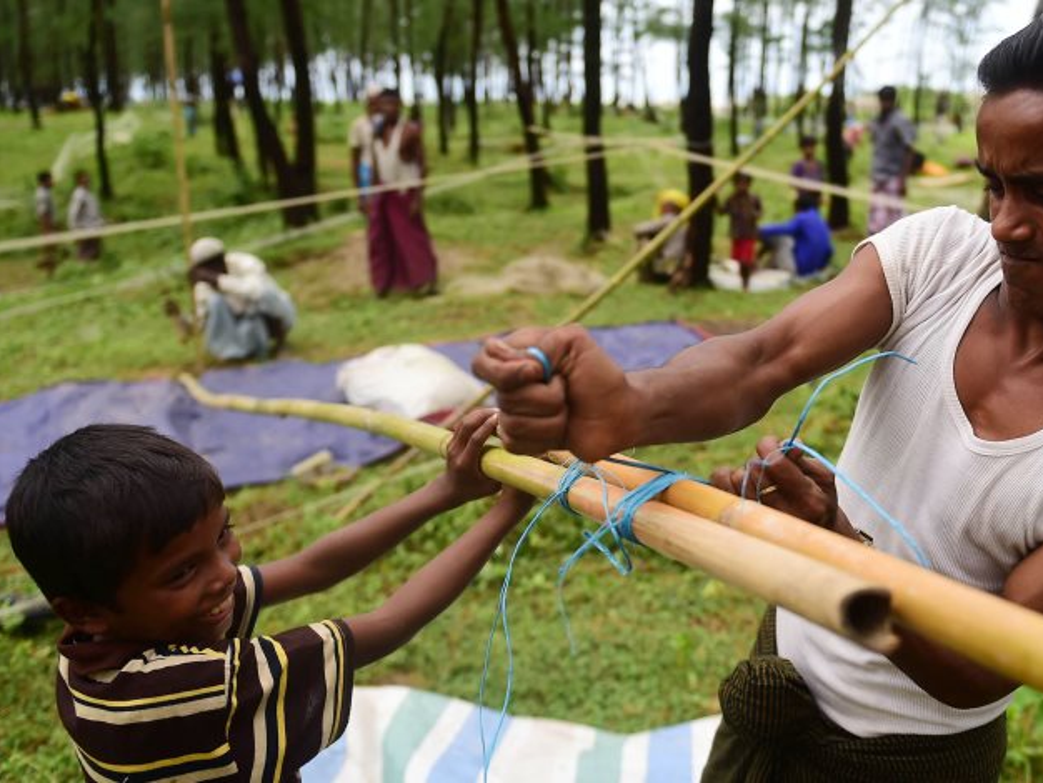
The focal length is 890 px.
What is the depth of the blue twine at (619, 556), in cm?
117.6
